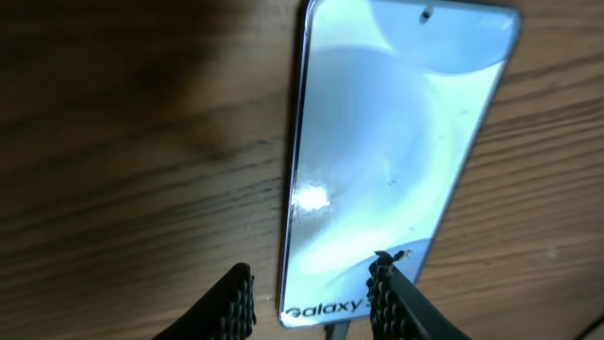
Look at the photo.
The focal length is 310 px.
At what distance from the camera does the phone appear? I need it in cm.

9.7

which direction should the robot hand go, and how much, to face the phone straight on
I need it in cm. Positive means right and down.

(3.4, -6.2)

